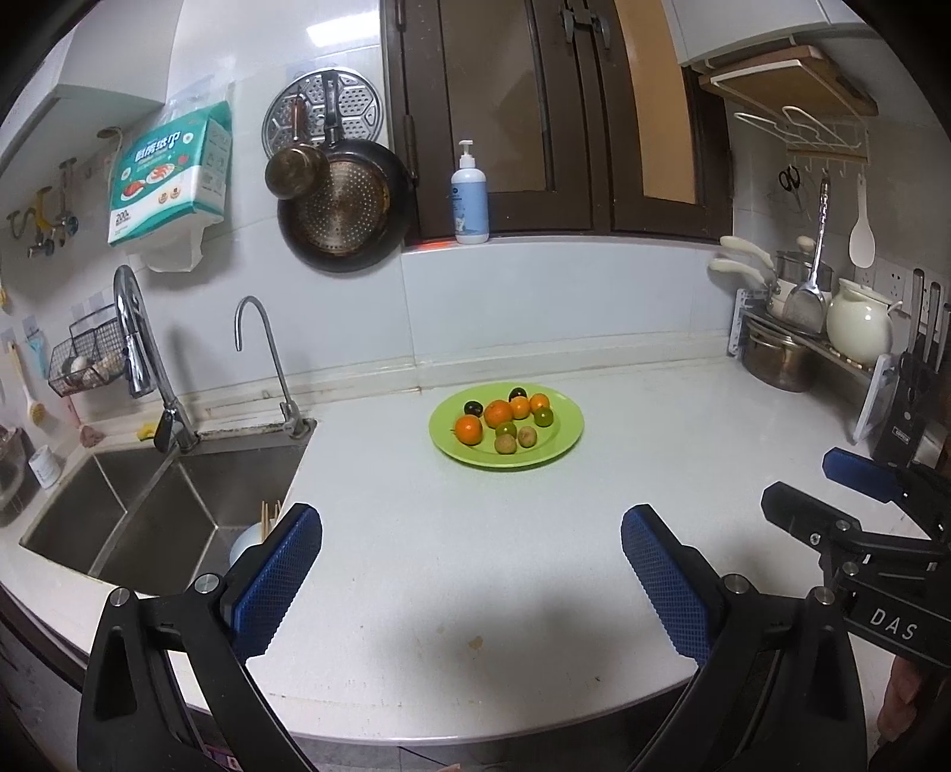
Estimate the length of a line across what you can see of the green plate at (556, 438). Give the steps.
Real size ≈ 21.6 cm
Edge pixels: (429, 425), (583, 425)
Apparent size = 583 − 429 = 154 px
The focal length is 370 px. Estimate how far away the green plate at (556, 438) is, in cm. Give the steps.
Distance = focal length × real size / apparent size = 370 × 21.6 / 154 = 51.9 cm
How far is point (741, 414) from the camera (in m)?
0.49
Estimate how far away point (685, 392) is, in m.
0.58
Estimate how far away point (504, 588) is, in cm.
29.7
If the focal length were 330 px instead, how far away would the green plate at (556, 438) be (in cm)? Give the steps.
Distance = focal length × real size / apparent size = 330 × 21.6 / 154 = 46.3 cm
